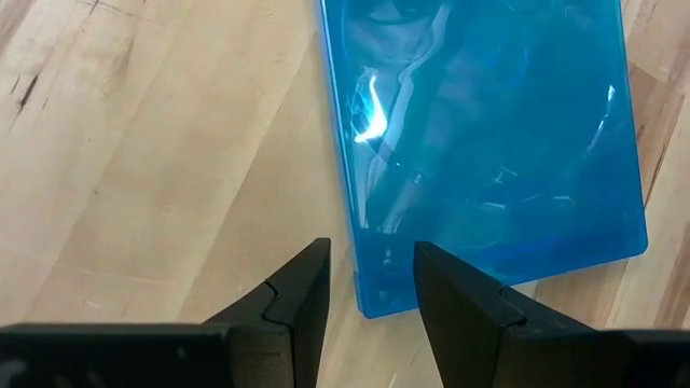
How far apart are the jaw tips and the blue case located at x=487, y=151?
Around 2.8 in
